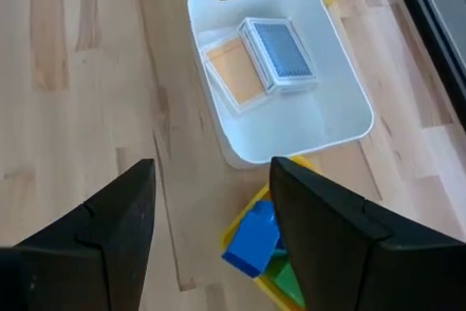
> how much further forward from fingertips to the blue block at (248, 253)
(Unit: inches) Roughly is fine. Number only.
5
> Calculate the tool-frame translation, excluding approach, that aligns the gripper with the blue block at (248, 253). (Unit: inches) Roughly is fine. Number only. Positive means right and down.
(1, 5)
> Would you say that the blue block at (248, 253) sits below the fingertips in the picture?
yes
